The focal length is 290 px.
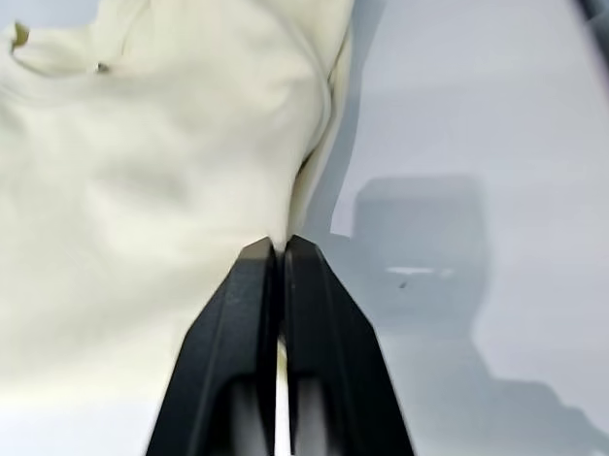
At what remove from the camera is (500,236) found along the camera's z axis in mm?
116

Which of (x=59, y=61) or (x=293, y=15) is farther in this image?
(x=59, y=61)

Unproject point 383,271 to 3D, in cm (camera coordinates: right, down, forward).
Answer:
(3.2, 1.8, 11.9)

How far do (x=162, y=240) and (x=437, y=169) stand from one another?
0.121 meters

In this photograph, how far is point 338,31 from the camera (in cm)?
14.1

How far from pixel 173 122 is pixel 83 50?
128 millimetres

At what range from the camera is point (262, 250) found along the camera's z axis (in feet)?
0.266

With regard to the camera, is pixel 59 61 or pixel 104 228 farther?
pixel 59 61

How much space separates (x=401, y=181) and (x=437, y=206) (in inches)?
0.72

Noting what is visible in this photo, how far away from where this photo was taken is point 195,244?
116 mm

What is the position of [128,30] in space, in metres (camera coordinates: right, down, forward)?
(-0.118, -0.132, 0.201)

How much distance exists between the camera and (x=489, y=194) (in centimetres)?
12.3

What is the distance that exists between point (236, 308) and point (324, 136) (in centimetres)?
9.0

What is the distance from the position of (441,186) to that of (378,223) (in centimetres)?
3.1

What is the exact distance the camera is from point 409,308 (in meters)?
0.113

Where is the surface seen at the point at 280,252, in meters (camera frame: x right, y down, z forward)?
(-0.007, 0.007, 0.086)

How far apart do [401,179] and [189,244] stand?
0.308 ft

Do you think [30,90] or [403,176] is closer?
[403,176]

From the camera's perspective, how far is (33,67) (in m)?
0.207

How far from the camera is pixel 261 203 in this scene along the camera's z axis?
10.3 centimetres

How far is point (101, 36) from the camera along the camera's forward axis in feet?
0.677
